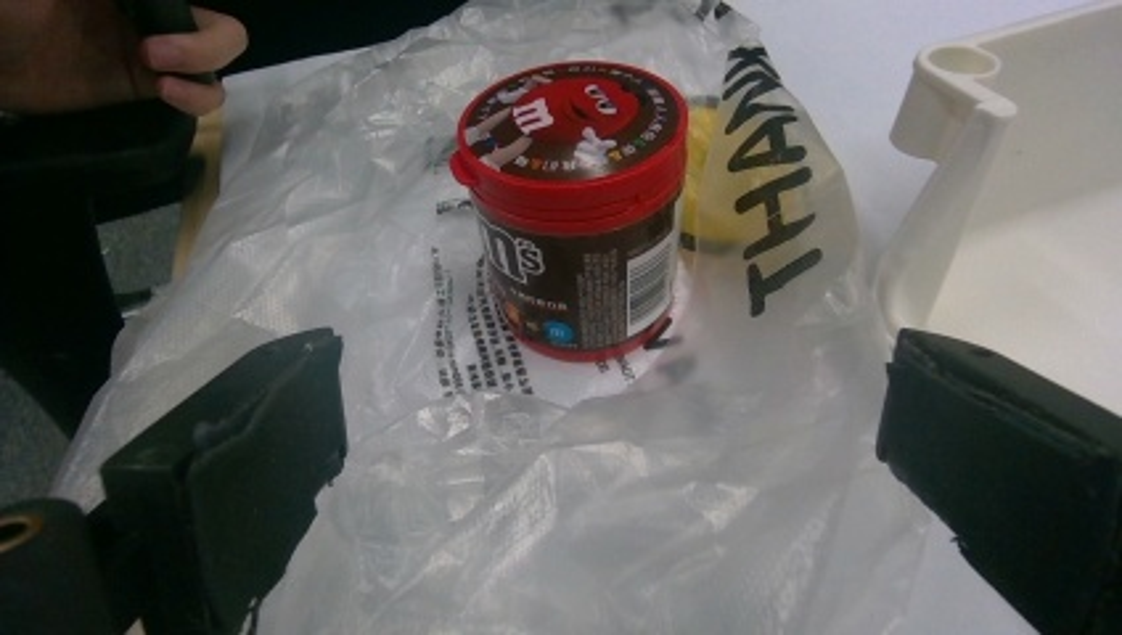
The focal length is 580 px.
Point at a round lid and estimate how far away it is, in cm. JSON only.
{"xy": [570, 138], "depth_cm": 14.7}
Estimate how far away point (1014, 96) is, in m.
0.167
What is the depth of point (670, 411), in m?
0.163
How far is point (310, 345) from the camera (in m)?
0.075
